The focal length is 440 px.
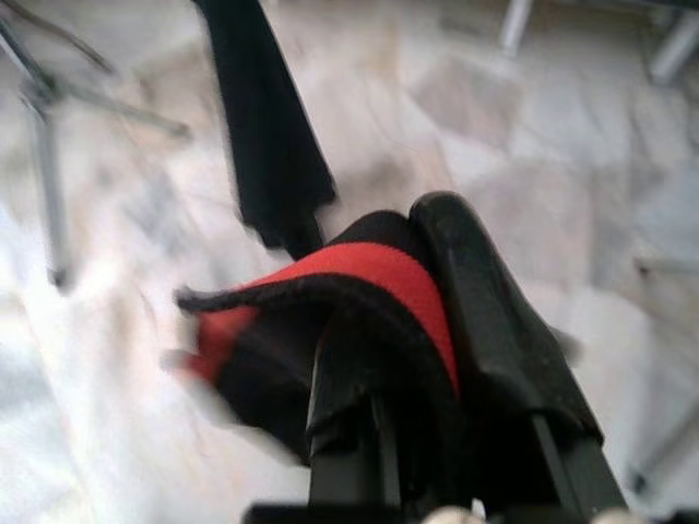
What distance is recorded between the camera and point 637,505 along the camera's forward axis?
0.698 meters

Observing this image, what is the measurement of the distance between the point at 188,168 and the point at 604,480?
1.069 metres

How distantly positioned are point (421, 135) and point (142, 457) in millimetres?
880

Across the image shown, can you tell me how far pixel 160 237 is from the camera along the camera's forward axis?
36.76 inches

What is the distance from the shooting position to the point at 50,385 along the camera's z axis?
0.786 meters

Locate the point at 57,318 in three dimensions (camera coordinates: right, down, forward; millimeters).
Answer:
(-565, 121, 849)

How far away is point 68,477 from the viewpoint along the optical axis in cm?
71.4

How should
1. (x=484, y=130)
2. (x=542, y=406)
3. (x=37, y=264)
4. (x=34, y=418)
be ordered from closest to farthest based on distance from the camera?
(x=542, y=406), (x=34, y=418), (x=37, y=264), (x=484, y=130)

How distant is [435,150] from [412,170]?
0.286 feet

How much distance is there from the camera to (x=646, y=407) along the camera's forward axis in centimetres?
78.0

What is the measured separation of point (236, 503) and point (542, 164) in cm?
92.7

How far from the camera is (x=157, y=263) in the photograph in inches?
35.54

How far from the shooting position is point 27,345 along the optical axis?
82.3 centimetres

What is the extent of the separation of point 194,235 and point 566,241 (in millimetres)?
778

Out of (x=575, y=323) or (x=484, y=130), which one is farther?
(x=484, y=130)

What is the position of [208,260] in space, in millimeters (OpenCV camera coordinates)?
(-291, 10, 905)

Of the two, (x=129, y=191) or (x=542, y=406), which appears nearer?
(x=542, y=406)

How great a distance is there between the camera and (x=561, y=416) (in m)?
0.078

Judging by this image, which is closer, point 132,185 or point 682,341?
point 682,341

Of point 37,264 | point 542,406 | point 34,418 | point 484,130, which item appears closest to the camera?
point 542,406

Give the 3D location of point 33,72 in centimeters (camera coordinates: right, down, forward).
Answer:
(-51.0, -29.4, 71.0)

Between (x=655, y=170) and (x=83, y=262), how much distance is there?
1266mm

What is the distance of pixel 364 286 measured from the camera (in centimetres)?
9.0
